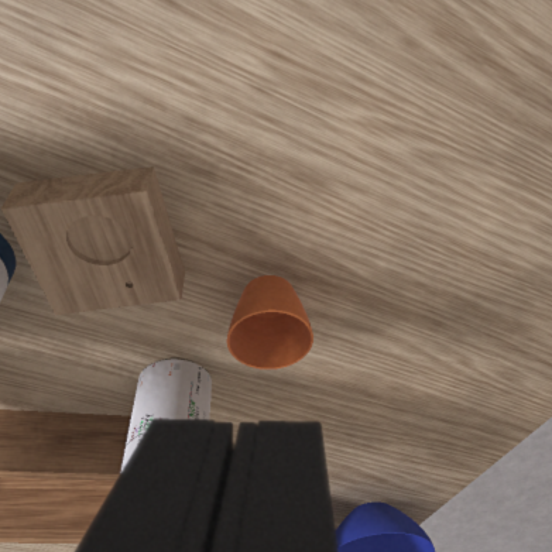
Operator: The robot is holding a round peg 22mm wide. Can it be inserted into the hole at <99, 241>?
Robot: yes
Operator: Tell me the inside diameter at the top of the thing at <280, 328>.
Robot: around 50mm
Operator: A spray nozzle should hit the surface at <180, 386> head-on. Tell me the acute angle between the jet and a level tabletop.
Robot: around 0°
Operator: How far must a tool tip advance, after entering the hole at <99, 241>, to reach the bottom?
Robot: around 4mm
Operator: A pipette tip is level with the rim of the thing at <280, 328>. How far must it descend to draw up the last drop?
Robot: around 37mm
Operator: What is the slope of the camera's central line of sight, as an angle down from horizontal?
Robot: around 48°
